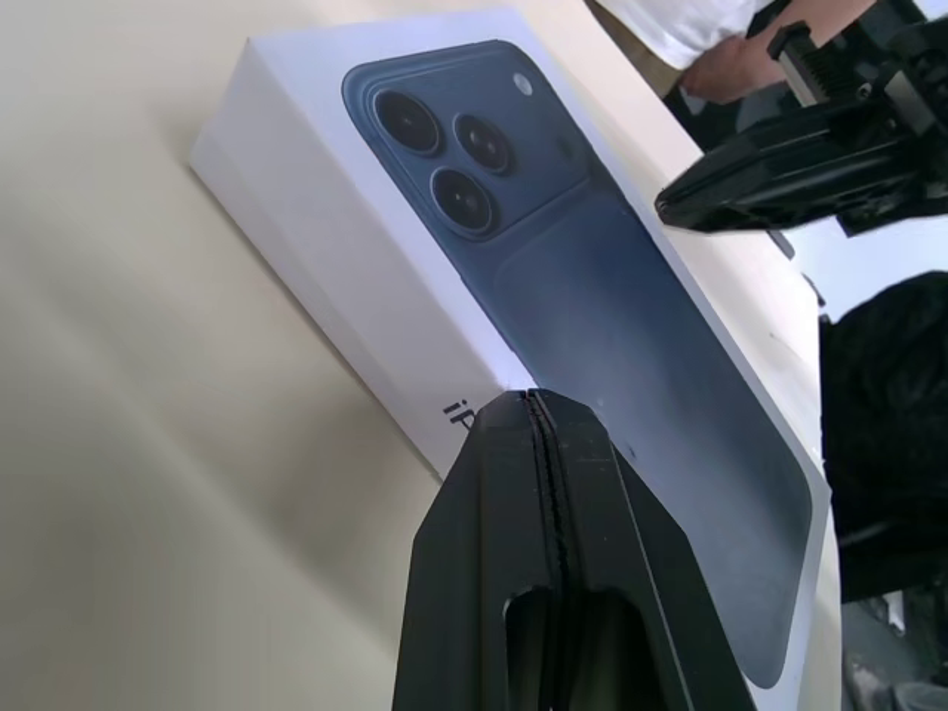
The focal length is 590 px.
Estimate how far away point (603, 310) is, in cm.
14.1
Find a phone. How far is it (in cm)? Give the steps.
Location: (468, 126)
Endpoints: (418, 55), (795, 603)
Span in pixels = √((795 − 418)² + (603 − 55)²) = 665 px
Physical span ≈ 15.8 cm
Depth = focal length × physical span ÷ span in pixels = 590 × 15.8 ÷ 665 = 14.0 cm
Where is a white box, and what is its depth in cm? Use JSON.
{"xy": [282, 154], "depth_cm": 10.9}
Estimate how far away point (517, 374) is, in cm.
10.3
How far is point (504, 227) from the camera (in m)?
0.123
